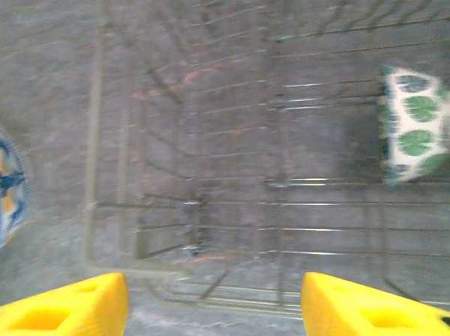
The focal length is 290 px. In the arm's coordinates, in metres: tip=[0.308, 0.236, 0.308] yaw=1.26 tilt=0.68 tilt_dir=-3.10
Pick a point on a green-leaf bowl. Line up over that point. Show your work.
Green-leaf bowl: pixel (413, 123)
Spot straight below the gripper: (275, 242)
Error right in the picture ≈ 0.120 m
Error up in the picture ≈ 0.101 m
Picture right, in the arm's axes = (cos(yaw), sin(yaw)) = (cos(1.26), sin(1.26)) = (0.306, 0.952)
Picture up, in the arm's axes = (-sin(yaw), cos(yaw)) = (-0.952, 0.306)
Move = error right · picture right + error up · picture up = 0.120 · (0.306, 0.952) + 0.101 · (-0.952, 0.306) = (-0.059, 0.145) m
Target = tip + move = (0.308, 0.236) + (-0.059, 0.145) = (0.249, 0.381) m
Distance to move = √((-0.059)² + 0.145²) = 0.157 m
Already lined up (within 0.02 m)? 0.157 ≥ 0.02, so no
